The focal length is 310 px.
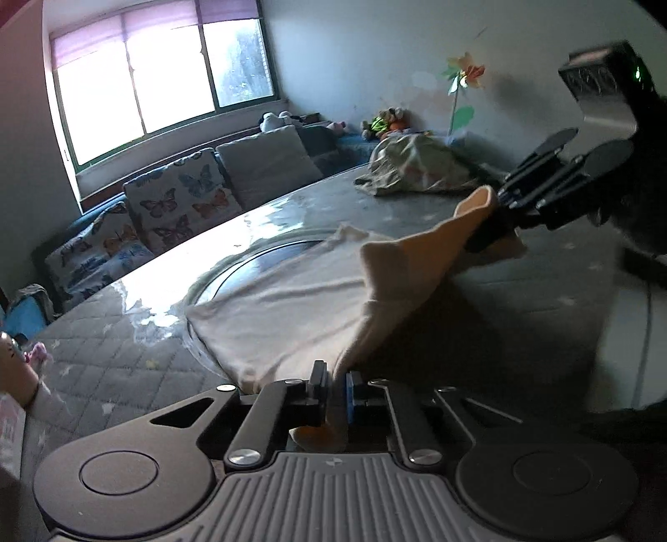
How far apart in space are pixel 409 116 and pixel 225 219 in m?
1.414

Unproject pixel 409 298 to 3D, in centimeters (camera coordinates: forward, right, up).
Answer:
(17.5, 4.2, -0.3)

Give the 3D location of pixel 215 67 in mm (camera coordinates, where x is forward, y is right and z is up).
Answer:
(2181, -1133, 2115)

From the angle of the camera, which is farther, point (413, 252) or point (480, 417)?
point (413, 252)

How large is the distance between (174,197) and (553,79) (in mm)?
2199

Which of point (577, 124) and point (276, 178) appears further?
point (276, 178)

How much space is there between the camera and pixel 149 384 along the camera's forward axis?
281 mm

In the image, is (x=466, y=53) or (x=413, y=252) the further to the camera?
(x=466, y=53)

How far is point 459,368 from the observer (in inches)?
9.61

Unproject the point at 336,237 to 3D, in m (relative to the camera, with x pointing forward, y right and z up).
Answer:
(0.473, 0.000, 0.085)

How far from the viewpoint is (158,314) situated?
39.1 centimetres

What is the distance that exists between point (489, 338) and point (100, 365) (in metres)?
0.462

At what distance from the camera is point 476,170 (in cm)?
60.6

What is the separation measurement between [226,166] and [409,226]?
168.4 cm

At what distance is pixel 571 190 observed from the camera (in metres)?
0.133

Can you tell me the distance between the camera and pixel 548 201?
147 millimetres

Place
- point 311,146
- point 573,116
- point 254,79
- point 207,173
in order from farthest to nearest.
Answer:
point 254,79 > point 311,146 > point 207,173 > point 573,116

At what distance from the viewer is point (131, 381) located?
11.28 inches

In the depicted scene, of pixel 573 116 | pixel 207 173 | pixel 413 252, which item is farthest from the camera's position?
pixel 207 173

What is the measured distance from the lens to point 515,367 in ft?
0.755

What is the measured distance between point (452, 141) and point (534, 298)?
1.585 metres

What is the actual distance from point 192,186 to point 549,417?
6.283 ft

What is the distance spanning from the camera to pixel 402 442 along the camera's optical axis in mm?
67
